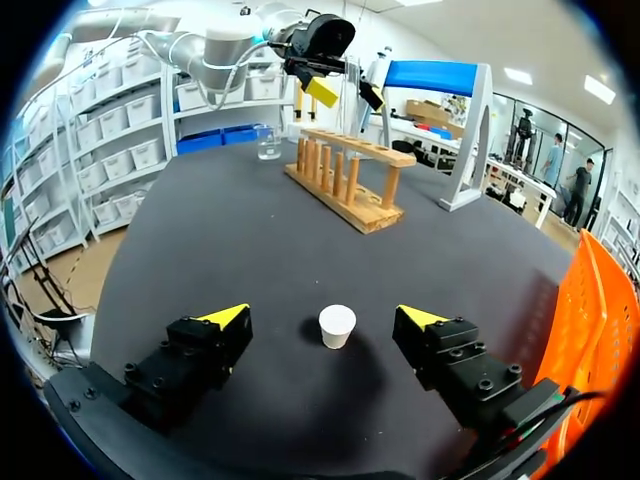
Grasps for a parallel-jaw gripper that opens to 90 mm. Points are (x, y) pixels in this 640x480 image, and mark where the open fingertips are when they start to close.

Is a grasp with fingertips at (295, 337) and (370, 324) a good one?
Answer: Yes

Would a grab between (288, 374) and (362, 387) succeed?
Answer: No

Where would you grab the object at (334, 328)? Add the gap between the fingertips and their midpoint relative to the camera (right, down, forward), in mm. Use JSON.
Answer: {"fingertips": [[302, 328], [367, 338]], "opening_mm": 43, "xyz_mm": [7, 66, 126]}

